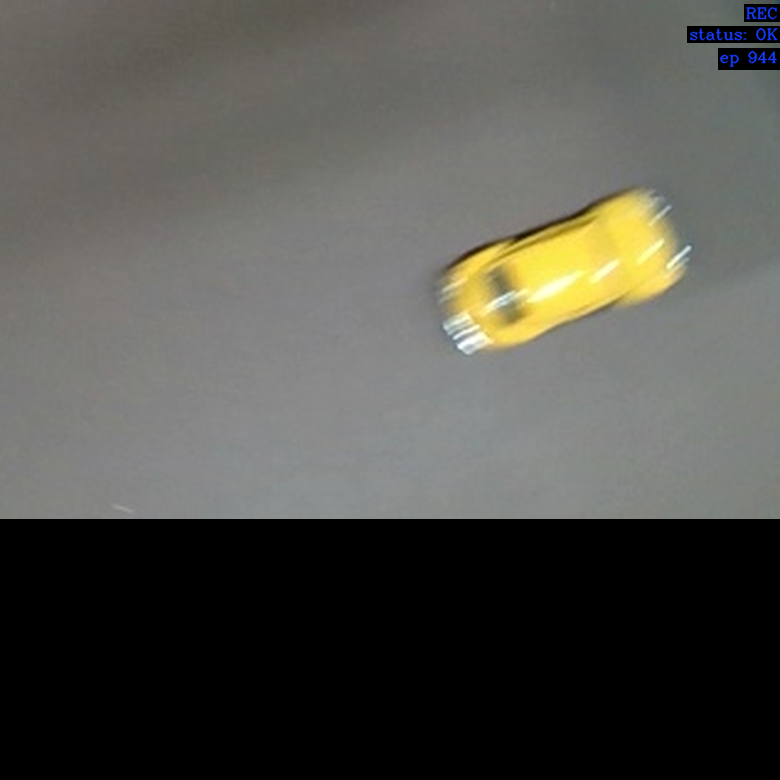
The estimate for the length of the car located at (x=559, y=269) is 12 cm.
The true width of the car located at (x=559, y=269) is 5 cm.
